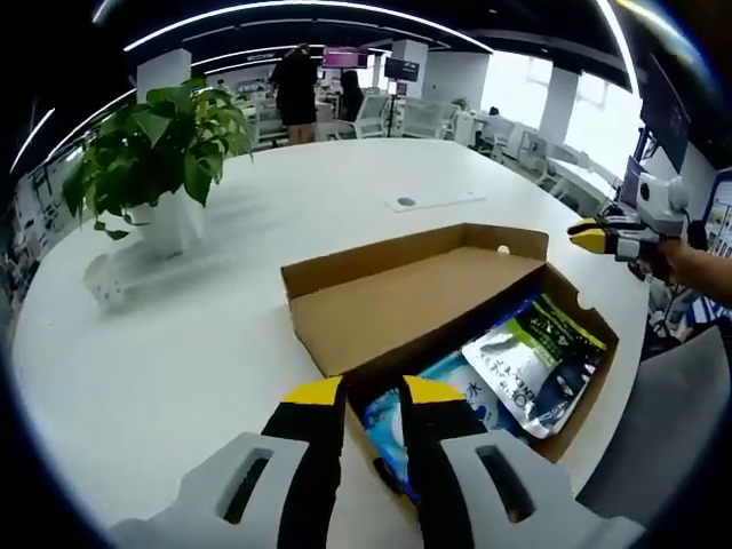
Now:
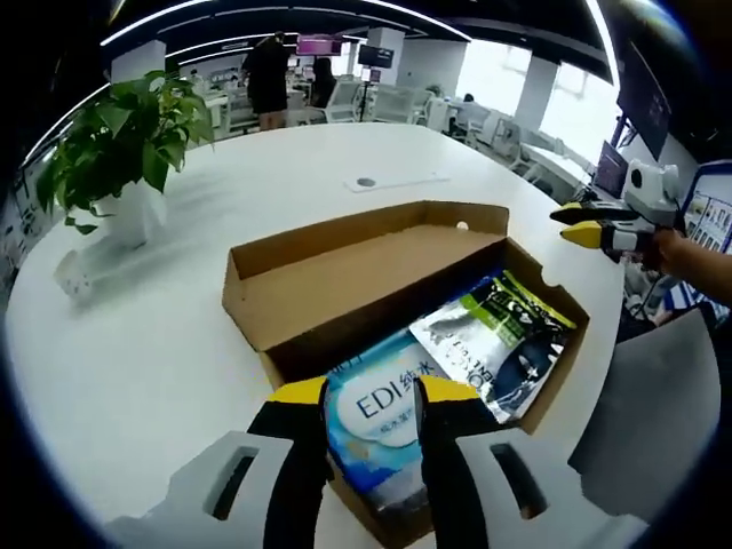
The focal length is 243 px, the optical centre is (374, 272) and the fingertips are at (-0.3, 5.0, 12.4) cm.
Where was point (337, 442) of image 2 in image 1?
[393, 458]
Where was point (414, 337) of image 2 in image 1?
[465, 360]
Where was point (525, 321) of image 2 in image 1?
[562, 344]
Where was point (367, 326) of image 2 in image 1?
[424, 349]
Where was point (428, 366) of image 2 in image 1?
[476, 386]
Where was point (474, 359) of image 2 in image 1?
[519, 380]
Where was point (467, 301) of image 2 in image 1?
[511, 325]
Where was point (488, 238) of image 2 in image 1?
[529, 263]
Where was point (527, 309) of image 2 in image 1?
[564, 331]
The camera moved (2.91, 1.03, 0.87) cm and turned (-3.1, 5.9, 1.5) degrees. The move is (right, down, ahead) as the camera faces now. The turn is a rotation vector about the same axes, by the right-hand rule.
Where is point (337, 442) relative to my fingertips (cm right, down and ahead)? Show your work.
Same point in image 1: (393, 458)
Lens distortion: too large to triangulate
Estimated depth ≈ 14.7 cm
Right of the camera ≈ -2.7 cm
Down from the camera ≈ 12.6 cm
Offset = (right, down, depth) − fingertips = (-2.7, 12.6, 14.7) − (-0.3, 5.0, 12.4) = (-2.4, 7.6, 2.3) cm
If I closed now, would that point be between the fingertips? no
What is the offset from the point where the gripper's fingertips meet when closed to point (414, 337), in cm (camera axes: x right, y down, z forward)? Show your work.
Same point in image 1: (465, 360)
Lens distortion: too large to triangulate
Estimated depth ≈ 21.5 cm
Right of the camera ≈ 3.7 cm
Down from the camera ≈ 6.0 cm
Offset = (right, down, depth) − fingertips = (3.7, 6.0, 21.5) − (-0.3, 5.0, 12.4) = (4.0, 1.0, 9.1) cm
If I closed now, would that point be between the fingertips? no
